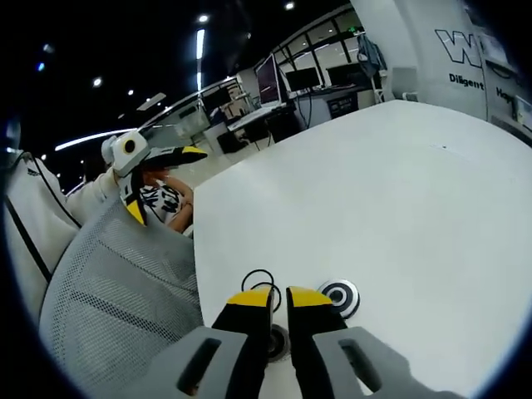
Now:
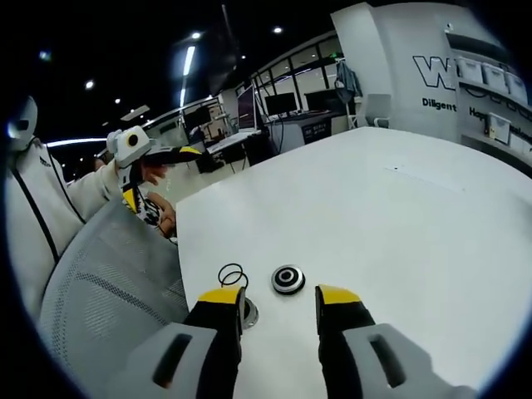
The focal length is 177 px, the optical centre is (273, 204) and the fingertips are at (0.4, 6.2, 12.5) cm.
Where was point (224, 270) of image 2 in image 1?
[249, 278]
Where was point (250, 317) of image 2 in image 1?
[285, 349]
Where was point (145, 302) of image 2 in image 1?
[149, 318]
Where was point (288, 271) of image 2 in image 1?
[338, 289]
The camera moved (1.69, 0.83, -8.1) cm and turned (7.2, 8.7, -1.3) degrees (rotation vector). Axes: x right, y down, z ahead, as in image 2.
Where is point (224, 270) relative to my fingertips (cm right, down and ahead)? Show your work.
Match in image 1: (249, 278)
Lens distortion: small
With the camera's turn undone = (249, 278) rotated by (-7.2, -8.7, 1.3) degrees = (216, 308)
Disparity in y = 308 − 270 = 38 px
Pixels from centre = 308 − 204 = 104 px
Depth = (focal length × move down − pixels from centre × move ahead) ÷ disparity = (177 × 0.83 − 104 × (-8.1)) ÷ 38 = (146.91 − (-842.4)) ÷ 38 = 989.31 ÷ 38 = 26.0 cm
Right of the camera ≈ -8.0 cm
Down from the camera ≈ 10.6 cm
From the fingertips = (right, down, depth) − fingertips = (-8.0, 10.6, 26.0) − (0.4, 6.2, 12.5) = (-8.4, 4.4, 13.5) cm
Between the fingers? no
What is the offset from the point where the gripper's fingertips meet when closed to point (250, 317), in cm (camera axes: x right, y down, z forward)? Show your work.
Match in image 1: (285, 349)
Lens distortion: too large to triangulate
Depth by eye ≈ 17.3 cm
Right of the camera ≈ -2.7 cm
Down from the camera ≈ 13.1 cm
From the fingertips = (right, down, depth) − fingertips = (-2.7, 13.1, 17.3) − (0.4, 6.2, 12.5) = (-3.1, 6.9, 4.8) cm
Between the fingers? no
